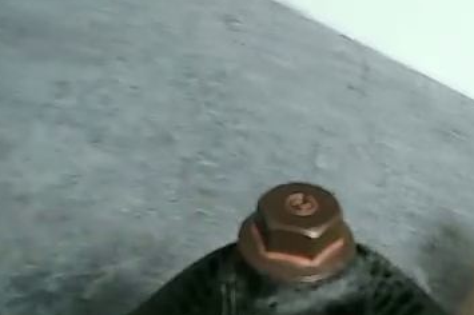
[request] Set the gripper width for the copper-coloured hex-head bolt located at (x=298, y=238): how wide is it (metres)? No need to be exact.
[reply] 0.02
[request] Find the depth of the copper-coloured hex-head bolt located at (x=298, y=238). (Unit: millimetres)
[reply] 101
